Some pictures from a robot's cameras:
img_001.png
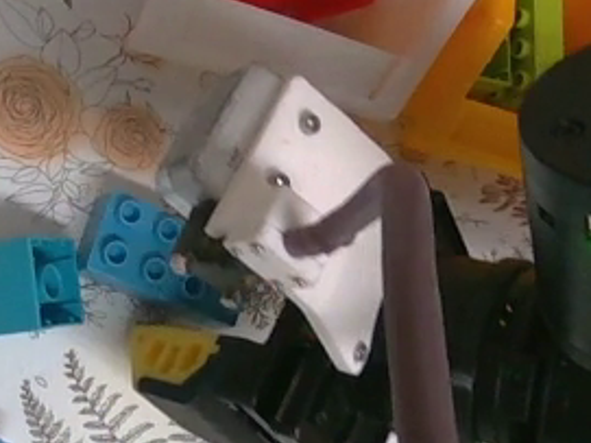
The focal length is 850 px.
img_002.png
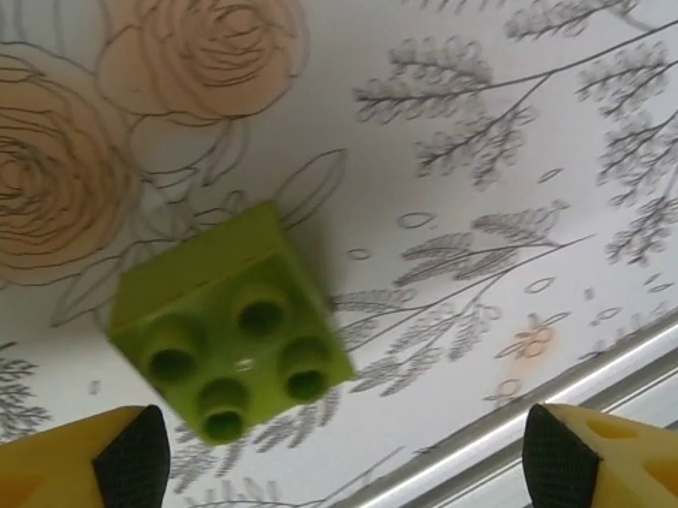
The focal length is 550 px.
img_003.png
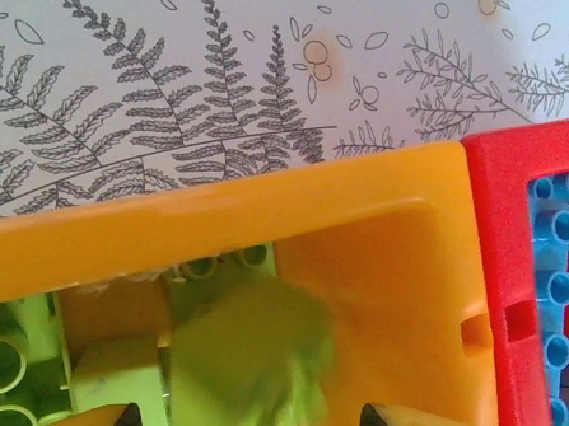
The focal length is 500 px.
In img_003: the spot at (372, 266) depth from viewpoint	103 mm.
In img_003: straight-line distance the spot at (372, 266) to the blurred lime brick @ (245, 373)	38 mm.
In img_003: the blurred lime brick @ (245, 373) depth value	111 mm.
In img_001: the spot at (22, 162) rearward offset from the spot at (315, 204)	86 mm.
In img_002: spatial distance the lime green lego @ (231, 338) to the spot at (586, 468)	56 mm.
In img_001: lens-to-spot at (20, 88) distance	313 mm.
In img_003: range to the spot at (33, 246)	59 mm.
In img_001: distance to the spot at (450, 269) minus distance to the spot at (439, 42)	-94 mm.
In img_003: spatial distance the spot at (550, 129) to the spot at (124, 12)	112 mm.
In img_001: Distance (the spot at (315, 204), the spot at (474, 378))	65 mm.
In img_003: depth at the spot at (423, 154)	87 mm.
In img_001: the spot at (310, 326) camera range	254 mm.
